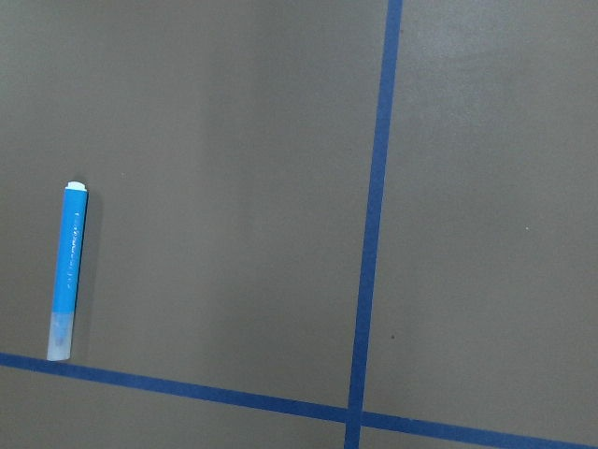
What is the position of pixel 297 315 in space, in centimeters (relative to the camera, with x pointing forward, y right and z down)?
(30.5, -0.1, 6.6)

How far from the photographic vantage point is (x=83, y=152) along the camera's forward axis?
0.342 m

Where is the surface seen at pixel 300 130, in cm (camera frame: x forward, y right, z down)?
(31.5, 0.1, -6.8)

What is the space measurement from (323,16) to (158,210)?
191 mm

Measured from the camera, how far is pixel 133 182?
0.333 metres

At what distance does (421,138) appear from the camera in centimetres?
30.1

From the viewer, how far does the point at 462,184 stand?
295 millimetres

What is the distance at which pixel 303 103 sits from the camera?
31.6cm

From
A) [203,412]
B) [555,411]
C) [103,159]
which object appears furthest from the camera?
[103,159]

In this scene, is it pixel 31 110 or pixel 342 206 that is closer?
pixel 342 206

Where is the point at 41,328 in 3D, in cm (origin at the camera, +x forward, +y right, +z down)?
(33.5, -20.1, 8.2)

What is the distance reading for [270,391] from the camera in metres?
0.304

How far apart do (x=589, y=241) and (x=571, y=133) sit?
7.3cm

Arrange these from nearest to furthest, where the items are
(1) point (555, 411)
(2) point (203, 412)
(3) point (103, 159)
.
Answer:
(1) point (555, 411), (2) point (203, 412), (3) point (103, 159)

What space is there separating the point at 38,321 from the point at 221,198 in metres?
0.175

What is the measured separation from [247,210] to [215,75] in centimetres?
10.7

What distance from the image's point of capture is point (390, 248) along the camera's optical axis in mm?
299

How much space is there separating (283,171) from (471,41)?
16.0 centimetres

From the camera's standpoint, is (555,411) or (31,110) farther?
(31,110)

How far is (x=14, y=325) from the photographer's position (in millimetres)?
339

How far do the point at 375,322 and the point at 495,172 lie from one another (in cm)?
13.1

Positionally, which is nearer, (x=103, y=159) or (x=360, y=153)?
(x=360, y=153)

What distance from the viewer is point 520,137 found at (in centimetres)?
29.1
